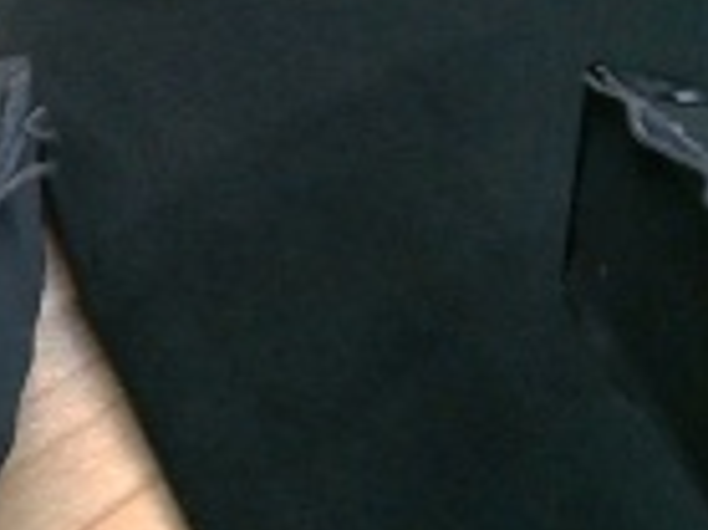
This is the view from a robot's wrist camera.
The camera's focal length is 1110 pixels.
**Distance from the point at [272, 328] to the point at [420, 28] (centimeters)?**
4.0 centimeters

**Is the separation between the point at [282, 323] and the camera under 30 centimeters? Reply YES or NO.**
YES

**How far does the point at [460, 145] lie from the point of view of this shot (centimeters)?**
12.0 centimeters

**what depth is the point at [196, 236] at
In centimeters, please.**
10.6 centimeters

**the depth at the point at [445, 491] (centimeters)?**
11.0 centimeters

